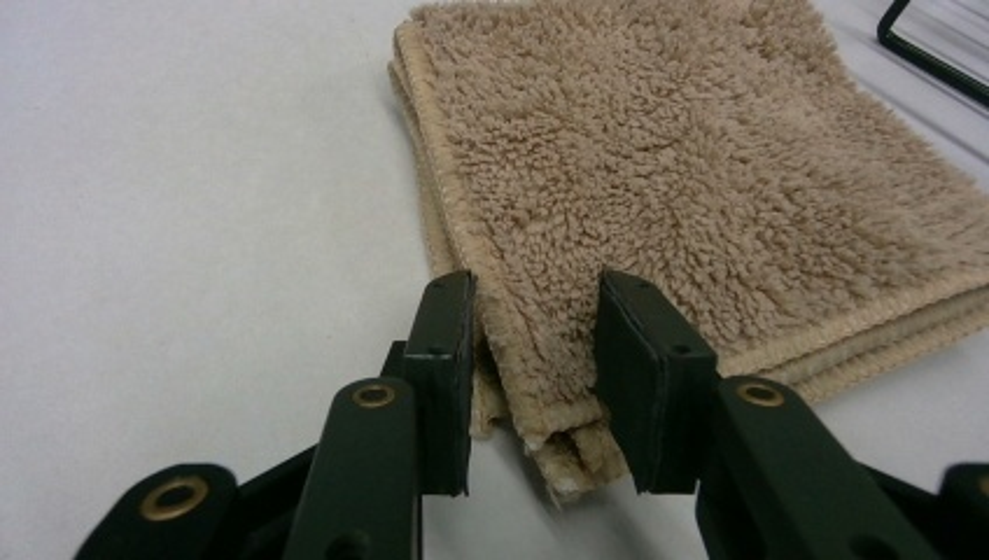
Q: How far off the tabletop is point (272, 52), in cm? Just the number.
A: 0.0
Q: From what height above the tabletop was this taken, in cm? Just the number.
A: 10.8
